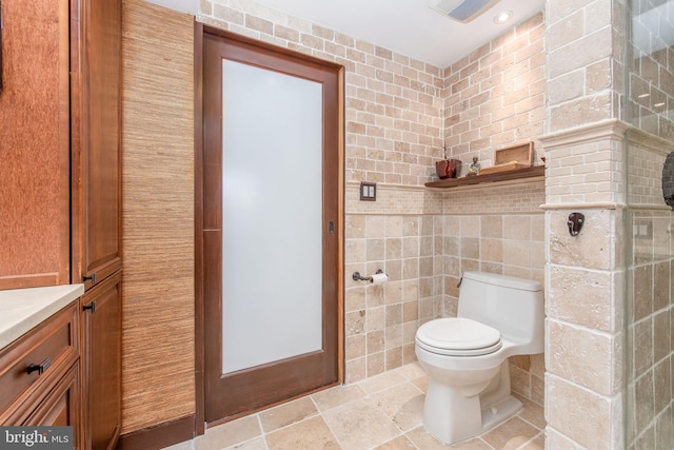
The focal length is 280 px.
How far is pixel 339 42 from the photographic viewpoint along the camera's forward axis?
6.19 ft

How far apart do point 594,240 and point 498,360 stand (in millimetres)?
853

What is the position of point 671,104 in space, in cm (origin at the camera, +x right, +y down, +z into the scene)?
(122, -44, 101)

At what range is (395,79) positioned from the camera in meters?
2.10

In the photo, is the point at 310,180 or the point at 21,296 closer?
the point at 21,296

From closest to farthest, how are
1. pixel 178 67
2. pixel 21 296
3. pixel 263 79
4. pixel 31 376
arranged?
pixel 31 376, pixel 21 296, pixel 178 67, pixel 263 79

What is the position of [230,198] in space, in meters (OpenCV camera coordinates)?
(-0.63, -0.15, 1.62)

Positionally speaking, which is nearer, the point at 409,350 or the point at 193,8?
the point at 193,8

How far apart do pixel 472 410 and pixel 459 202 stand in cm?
140

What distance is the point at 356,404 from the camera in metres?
1.73

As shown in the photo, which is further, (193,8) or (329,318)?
(329,318)

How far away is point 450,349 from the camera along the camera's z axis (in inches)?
54.1

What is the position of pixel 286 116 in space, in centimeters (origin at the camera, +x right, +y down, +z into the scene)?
(-32, -69, 177)

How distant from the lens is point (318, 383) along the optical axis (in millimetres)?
1878

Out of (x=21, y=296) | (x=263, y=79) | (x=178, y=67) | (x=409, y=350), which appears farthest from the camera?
(x=409, y=350)

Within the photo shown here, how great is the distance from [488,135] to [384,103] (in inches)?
31.1

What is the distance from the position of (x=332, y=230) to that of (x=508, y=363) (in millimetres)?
1415

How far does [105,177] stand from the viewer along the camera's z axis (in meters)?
1.09

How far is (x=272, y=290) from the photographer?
1742mm

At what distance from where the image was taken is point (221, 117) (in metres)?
1.59

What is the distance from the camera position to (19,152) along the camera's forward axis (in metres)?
0.80

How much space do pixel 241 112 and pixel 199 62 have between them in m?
0.31

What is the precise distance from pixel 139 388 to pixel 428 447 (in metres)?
1.46
